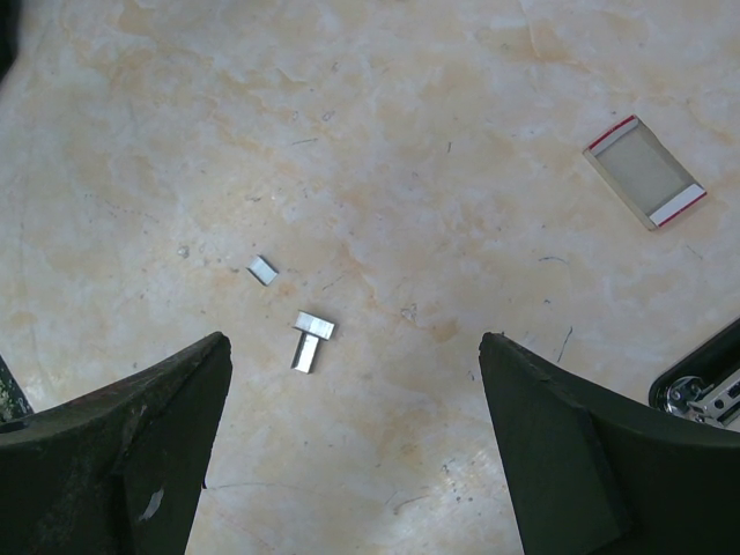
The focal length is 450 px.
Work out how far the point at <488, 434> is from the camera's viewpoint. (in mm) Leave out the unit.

287

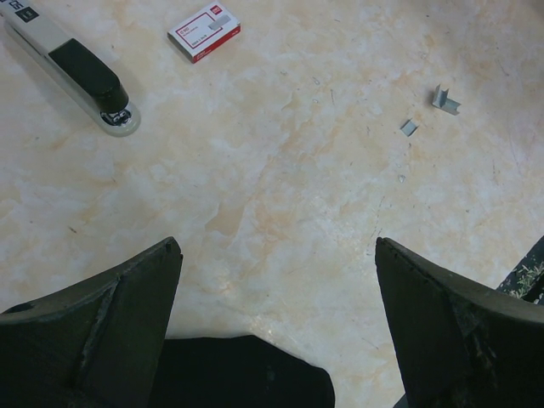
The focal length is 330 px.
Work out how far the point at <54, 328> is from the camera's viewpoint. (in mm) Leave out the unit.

67

